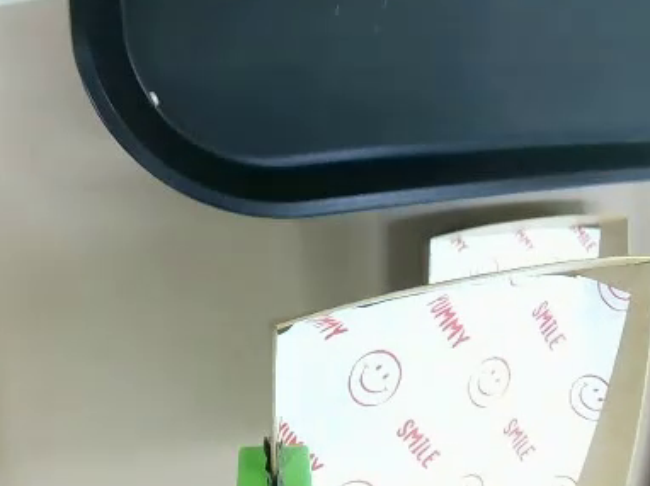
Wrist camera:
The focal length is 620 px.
The direct distance between the surface at (487, 267) and the surface at (649, 434) works out to 209 millimeters.
The direct distance between the surface at (302, 242) and the surface at (266, 235) works out to 19 millimeters.
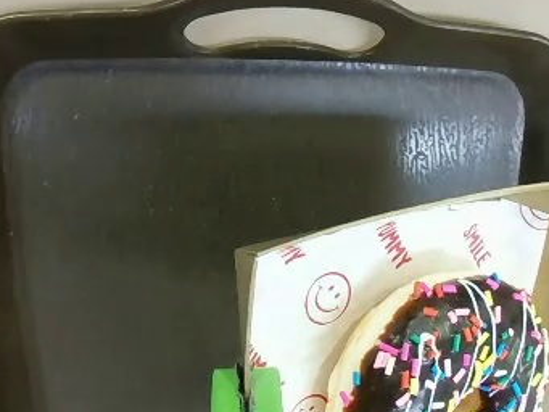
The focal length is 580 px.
The direct distance between the surface at (388, 264) and the surface at (433, 364) works out to 33 millimeters.
The direct distance between the surface at (266, 409) and the surface at (119, 358) works out to 176 millimeters.
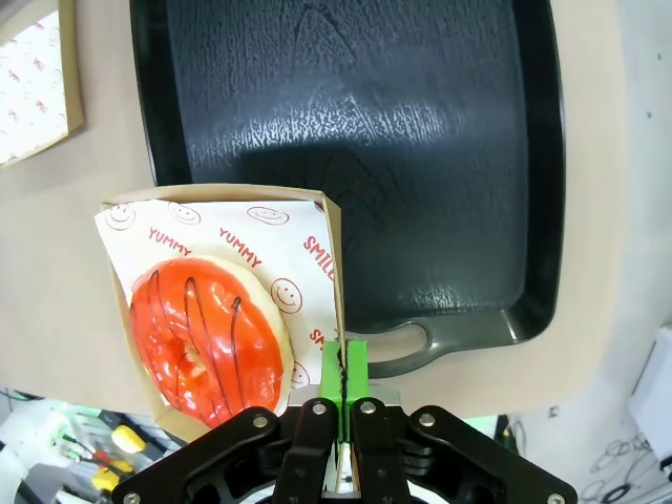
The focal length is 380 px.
The direct distance between the surface at (500, 363) and the surface at (601, 407) works out to 1630 millimeters.
The direct distance between the surface at (607, 466) and the surface at (484, 314) works out to 2255 millimeters.
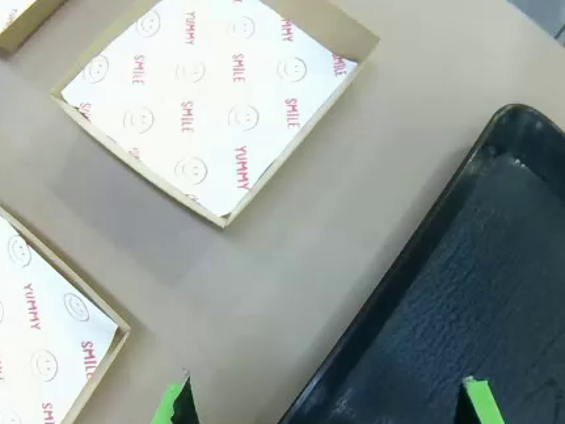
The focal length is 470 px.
The direct distance between the surface at (206, 127) and the surface at (281, 251) works out to 84 millimeters.
The direct distance between the surface at (133, 235) and the surface at (359, 158) works out to 137 millimeters.
